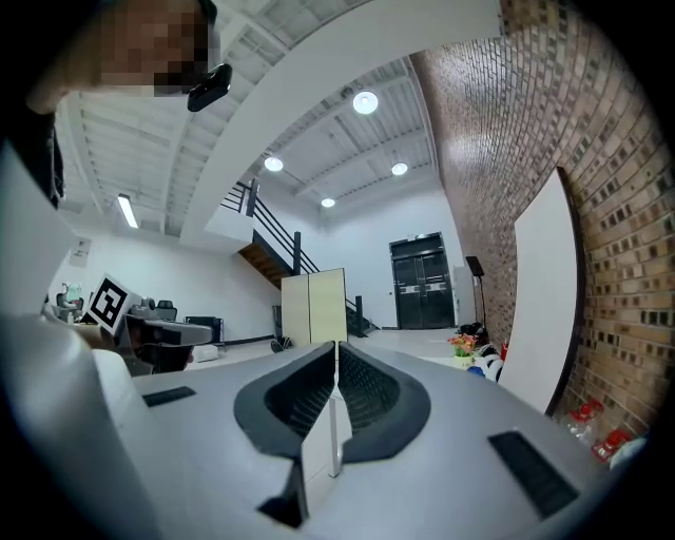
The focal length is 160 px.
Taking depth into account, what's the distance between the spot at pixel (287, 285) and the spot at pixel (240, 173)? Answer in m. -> about 2.82 metres
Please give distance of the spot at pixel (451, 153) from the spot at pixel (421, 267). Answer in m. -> about 3.73 metres
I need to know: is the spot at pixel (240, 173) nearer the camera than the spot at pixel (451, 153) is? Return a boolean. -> true
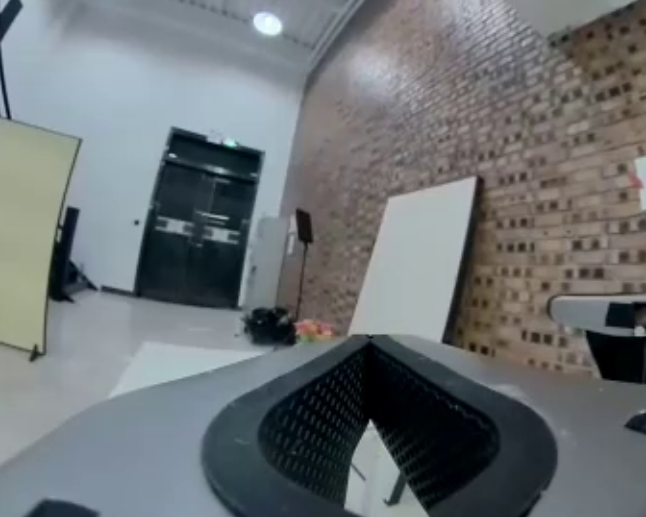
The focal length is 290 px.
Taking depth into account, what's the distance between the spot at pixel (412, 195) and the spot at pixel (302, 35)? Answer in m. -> about 5.78 metres
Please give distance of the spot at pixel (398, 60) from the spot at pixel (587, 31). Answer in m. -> about 1.96 metres
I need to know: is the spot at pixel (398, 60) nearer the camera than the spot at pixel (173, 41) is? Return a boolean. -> true
